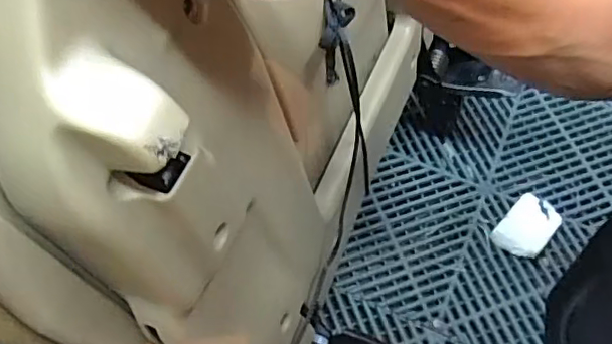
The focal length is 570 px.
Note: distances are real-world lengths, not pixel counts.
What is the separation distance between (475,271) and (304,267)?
0.30 m

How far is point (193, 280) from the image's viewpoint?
0.31m

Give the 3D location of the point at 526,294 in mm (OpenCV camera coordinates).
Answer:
(257, 142, 663)

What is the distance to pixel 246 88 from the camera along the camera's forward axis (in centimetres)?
31.6

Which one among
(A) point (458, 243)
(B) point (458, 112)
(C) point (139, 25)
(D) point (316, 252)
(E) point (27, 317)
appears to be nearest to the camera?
(C) point (139, 25)

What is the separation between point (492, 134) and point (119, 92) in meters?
0.64

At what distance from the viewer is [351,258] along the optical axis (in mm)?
688

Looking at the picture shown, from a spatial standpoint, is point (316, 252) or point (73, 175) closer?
point (73, 175)

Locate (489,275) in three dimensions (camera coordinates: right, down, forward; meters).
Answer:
(0.218, 0.122, 0.677)

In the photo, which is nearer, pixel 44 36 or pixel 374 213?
pixel 44 36

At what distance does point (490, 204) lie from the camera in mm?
722

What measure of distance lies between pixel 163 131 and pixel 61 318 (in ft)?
0.47

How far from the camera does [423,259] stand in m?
0.69

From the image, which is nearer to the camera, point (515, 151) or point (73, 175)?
point (73, 175)

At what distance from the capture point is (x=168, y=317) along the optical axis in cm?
32.0

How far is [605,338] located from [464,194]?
52.0 centimetres

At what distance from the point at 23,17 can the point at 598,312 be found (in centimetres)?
24.3

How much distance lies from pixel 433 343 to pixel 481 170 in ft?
0.79

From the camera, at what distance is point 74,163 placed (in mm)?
228

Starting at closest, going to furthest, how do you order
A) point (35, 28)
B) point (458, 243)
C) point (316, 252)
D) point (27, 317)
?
point (35, 28)
point (27, 317)
point (316, 252)
point (458, 243)

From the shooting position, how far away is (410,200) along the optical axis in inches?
28.58

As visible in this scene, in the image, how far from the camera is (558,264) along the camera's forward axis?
0.69 metres

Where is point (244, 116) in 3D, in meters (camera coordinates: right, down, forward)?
(-0.034, -0.031, 0.316)
